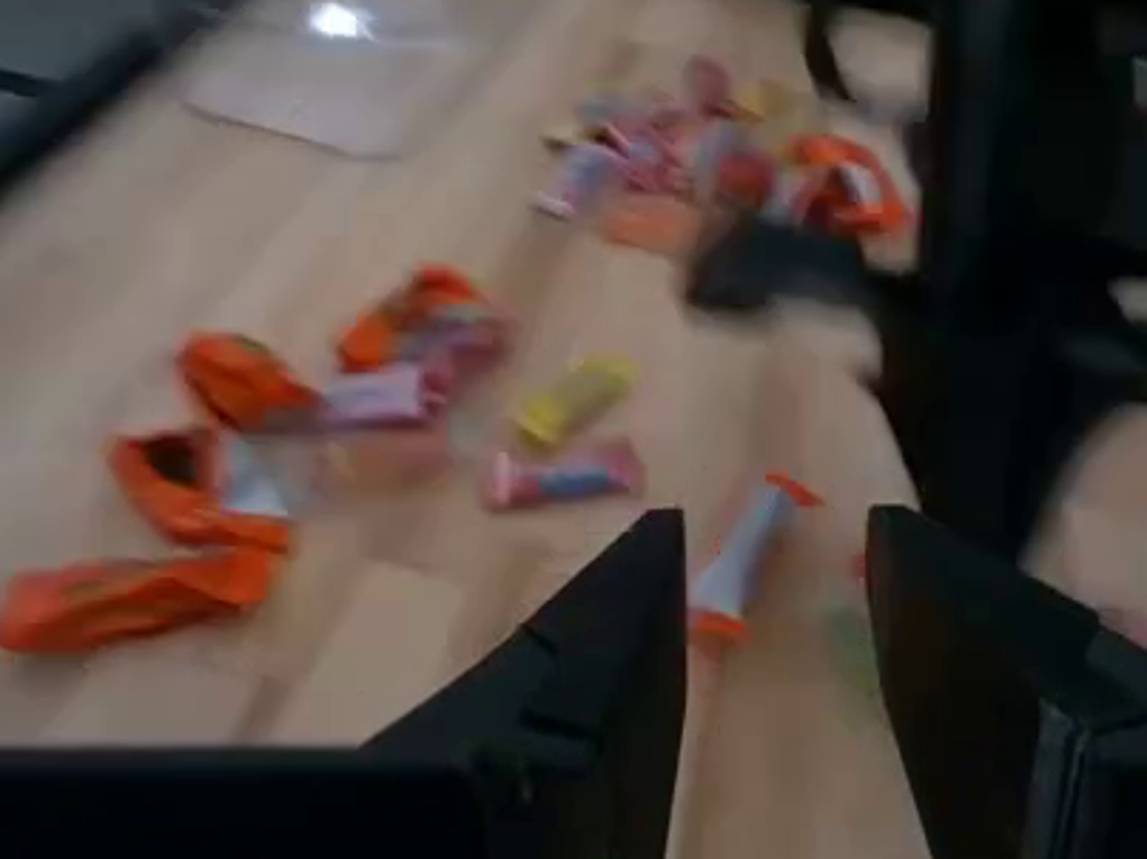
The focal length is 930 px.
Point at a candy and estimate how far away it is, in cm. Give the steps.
Position in the image: (596, 470)
Endpoints: (486, 483), (638, 465)
Apparent size = √((638 − 486)² + (483 − 465)²) = 153 px
Actual size ≈ 6.1 cm
Distance from the camera = focal length × actual size / apparent size = 930 × 6.1 / 153 = 37.1 cm
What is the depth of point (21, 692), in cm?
29.8
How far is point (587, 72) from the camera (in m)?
0.587
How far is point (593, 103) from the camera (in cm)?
54.7
